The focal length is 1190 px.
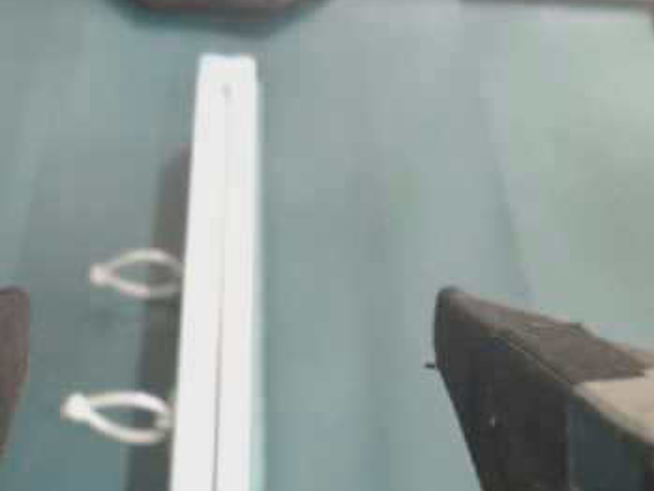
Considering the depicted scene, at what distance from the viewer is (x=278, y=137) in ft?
2.289

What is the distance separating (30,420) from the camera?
532mm

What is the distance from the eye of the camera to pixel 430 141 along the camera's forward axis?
0.709m

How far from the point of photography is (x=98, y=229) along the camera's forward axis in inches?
24.17

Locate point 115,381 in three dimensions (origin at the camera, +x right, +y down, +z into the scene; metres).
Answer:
(-0.099, 0.063, 0.551)

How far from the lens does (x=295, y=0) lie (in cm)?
77.6

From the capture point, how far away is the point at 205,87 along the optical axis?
2.135 feet

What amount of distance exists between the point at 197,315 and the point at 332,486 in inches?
3.76

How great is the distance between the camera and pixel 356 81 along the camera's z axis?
2.447 ft

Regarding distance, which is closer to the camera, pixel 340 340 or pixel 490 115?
pixel 340 340

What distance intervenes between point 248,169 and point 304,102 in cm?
13.3

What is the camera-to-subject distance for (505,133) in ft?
2.420

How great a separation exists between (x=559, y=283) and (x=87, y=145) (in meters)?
0.270

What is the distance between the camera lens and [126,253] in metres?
0.601

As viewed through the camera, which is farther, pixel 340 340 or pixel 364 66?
pixel 364 66

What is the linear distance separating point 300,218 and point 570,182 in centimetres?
17.0

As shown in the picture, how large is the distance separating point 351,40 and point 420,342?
263 mm

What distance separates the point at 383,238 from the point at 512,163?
0.116 metres

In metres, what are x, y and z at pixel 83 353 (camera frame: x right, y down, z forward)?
(-0.115, 0.051, 0.560)

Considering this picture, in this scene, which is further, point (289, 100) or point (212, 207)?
point (289, 100)

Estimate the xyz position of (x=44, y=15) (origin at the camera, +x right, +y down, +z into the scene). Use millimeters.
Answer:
(-181, -147, 754)
